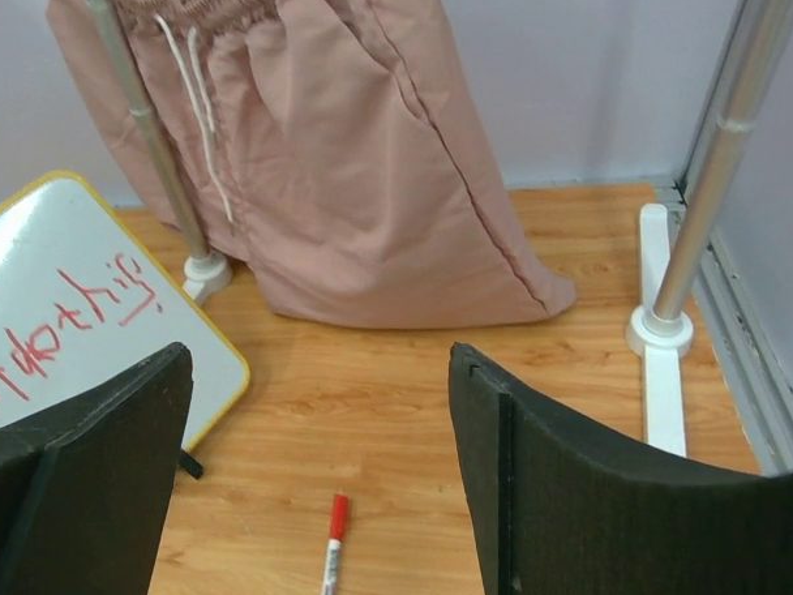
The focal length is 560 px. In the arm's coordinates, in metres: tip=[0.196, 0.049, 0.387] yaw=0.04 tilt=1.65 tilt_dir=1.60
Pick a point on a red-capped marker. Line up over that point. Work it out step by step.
Red-capped marker: at (338, 518)
Where the gripper would land: below the image
Error right in the image ≈ -0.058 m
Error up in the image ≈ 0.109 m
Image right, in the arm's axes = (cos(yaw), sin(yaw)) = (cos(0.04), sin(0.04)) = (0.999, 0.040)
Image up, in the arm's axes = (-sin(yaw), cos(yaw)) = (-0.040, 0.999)
Move = error right × image right + error up × image up = -0.058 × (0.999, 0.040) + 0.109 × (-0.040, 0.999) = (-0.062, 0.107) m
New position = tip + move = (0.196, 0.049) + (-0.062, 0.107) = (0.134, 0.156) m
Distance to move = √((-0.062)² + 0.107²) = 0.124 m
Already lined up (within 0.02 m)? 0.124 ≥ 0.02, so no
